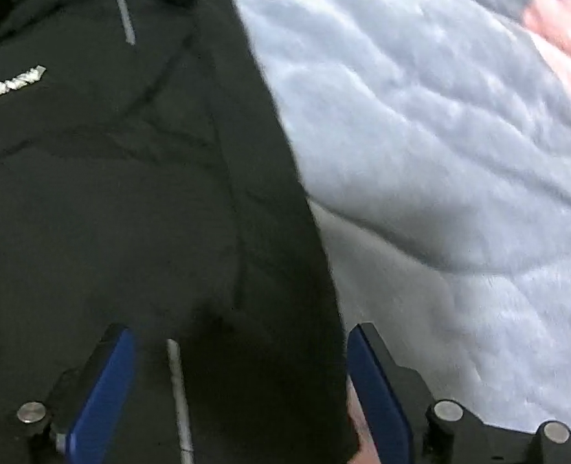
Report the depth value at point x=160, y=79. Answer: 21.8 cm
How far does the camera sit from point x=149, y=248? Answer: 18.9 cm
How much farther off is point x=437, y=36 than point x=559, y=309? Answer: 5.3 cm
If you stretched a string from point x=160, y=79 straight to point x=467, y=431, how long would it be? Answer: 22.9 cm
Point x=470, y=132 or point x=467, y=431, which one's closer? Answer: point x=467, y=431
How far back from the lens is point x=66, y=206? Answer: 19.5 cm
